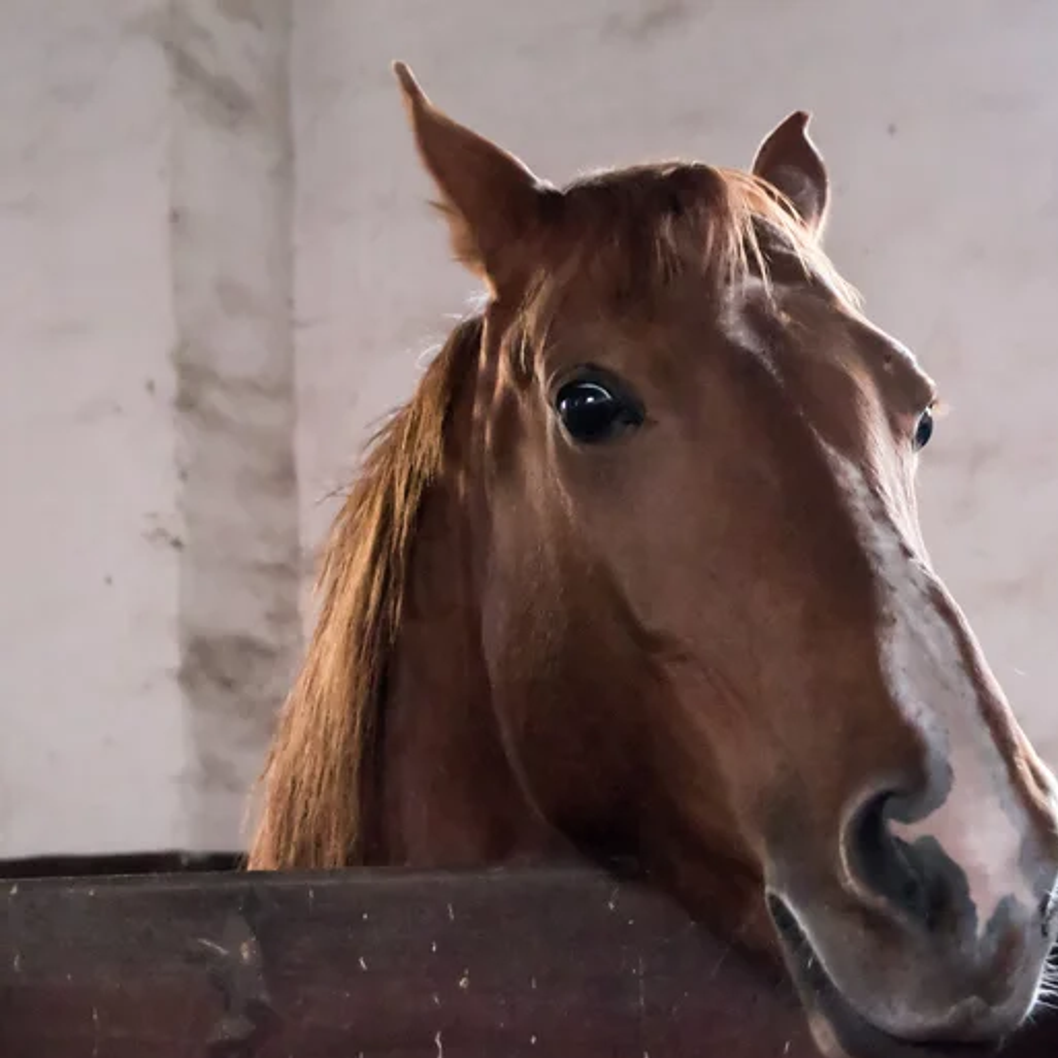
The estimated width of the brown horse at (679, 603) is 483 mm.
